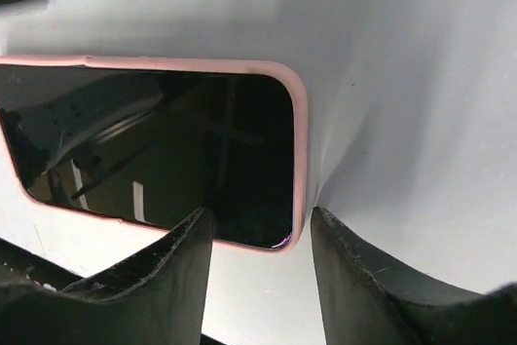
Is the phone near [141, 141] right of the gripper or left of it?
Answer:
Left
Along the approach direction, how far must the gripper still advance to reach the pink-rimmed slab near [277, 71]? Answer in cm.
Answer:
2.9 centimetres
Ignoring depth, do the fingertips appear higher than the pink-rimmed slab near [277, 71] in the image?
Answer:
No
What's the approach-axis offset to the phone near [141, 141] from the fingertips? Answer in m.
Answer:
0.030 metres
